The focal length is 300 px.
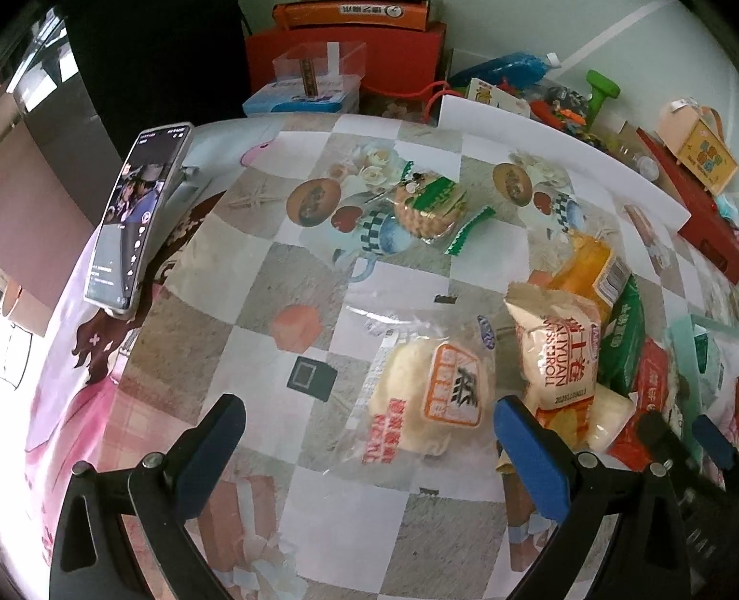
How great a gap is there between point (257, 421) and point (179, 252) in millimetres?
142

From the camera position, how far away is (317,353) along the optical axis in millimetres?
165

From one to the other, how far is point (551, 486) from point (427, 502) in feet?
0.291

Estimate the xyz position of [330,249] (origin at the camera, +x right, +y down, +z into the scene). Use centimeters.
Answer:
(-2.6, -3.4, 19.8)

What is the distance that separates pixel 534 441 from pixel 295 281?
0.159 metres

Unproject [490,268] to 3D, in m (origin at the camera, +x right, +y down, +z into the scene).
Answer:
(0.084, -0.023, 0.195)

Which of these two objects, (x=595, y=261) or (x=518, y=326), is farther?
(x=595, y=261)

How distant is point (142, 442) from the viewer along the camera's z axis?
0.114 metres

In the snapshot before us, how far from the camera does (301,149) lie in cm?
24.5

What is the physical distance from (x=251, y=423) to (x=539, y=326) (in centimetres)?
15.4

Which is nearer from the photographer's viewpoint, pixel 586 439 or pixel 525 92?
pixel 586 439

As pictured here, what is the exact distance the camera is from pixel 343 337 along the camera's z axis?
170 mm

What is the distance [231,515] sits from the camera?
0.118m

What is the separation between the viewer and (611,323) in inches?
5.96

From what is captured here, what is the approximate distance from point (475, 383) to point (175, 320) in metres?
0.164

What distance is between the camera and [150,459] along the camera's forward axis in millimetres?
59

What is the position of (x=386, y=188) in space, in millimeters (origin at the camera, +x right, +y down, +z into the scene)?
(13, -89, 225)

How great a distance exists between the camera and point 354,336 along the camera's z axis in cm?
17.0

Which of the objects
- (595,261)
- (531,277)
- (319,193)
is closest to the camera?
(595,261)

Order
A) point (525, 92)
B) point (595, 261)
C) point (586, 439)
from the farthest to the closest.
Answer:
1. point (525, 92)
2. point (595, 261)
3. point (586, 439)

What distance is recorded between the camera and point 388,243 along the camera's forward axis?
0.201 metres

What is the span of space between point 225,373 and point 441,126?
0.326 m

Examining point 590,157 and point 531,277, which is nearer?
point 531,277
